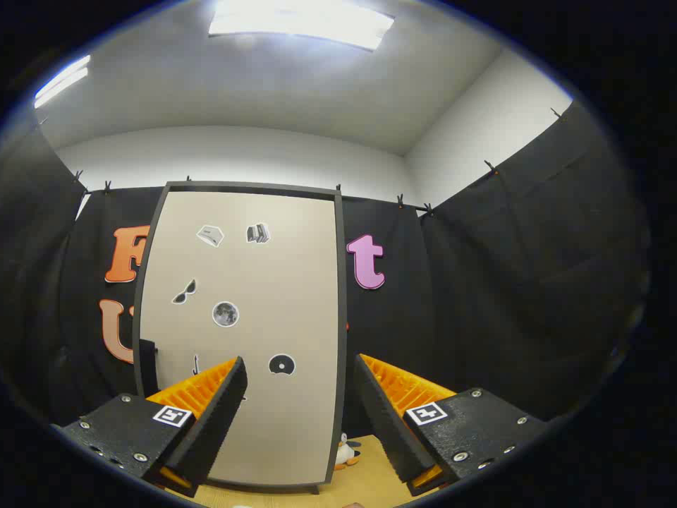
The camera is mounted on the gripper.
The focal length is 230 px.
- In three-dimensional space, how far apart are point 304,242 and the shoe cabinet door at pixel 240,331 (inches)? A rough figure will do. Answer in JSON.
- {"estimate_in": 8}
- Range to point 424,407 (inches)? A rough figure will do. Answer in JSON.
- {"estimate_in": 3}
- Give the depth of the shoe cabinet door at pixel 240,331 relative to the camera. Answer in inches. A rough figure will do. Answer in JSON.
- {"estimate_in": 13}
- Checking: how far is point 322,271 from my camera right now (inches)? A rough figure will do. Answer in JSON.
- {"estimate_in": 16}
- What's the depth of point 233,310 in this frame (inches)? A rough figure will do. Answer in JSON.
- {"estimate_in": 13}
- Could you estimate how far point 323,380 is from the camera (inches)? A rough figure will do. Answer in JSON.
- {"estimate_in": 13}
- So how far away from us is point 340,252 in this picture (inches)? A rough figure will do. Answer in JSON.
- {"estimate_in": 17}
